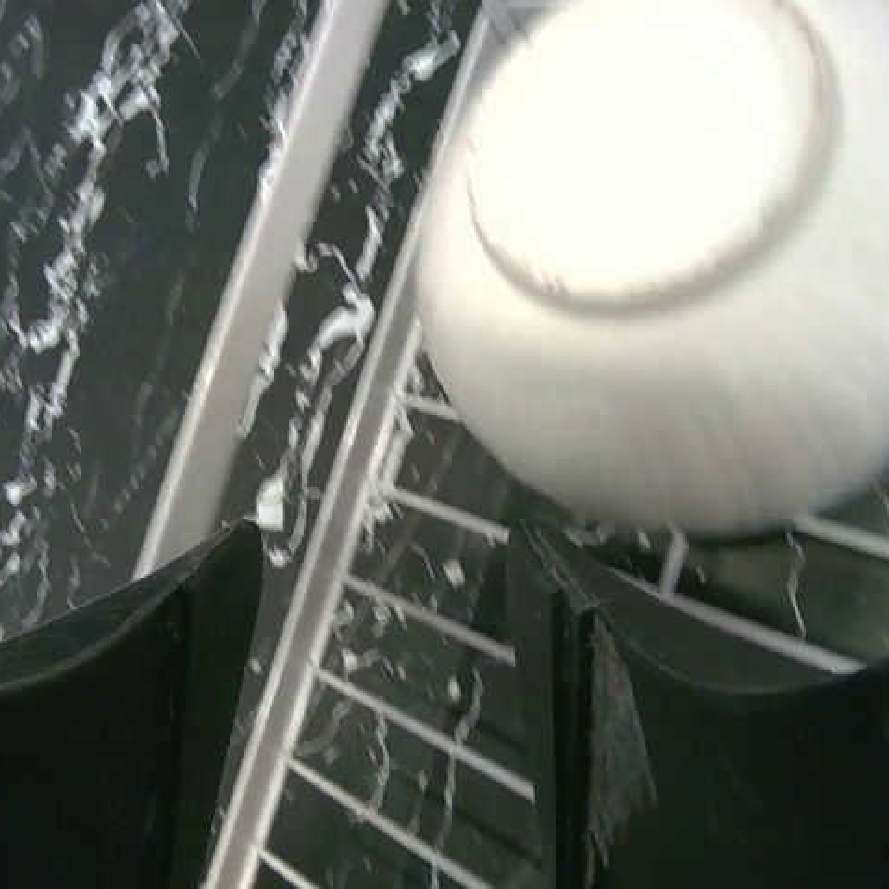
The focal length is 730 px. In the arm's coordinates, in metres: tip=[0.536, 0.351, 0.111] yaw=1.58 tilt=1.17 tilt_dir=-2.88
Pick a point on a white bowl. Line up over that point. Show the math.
White bowl: pixel (715, 249)
Where the gripper would land: (533, 560)
Gap right in the image ≈ 0.070 m
Gap up in the image ≈ 0.031 m
Image right, in the arm's axes = (cos(yaw), sin(yaw)) = (cos(1.58), sin(1.58)) = (-0.009, 1.000)
Image up, in the arm's axes = (-sin(yaw), cos(yaw)) = (-1.000, -0.009)
Move = gap right × image right + gap up × image up = 0.070 × (-0.009, 1.000) + 0.031 × (-1.000, -0.009) = (-0.032, 0.070) m
New position = tip + move = (0.536, 0.351) + (-0.032, 0.070) = (0.504, 0.421) m
Distance to move = √((-0.032)² + 0.070²) = 0.077 m
Lined up to begin with (within 0.02 m)? 0.077 ≥ 0.02, so no
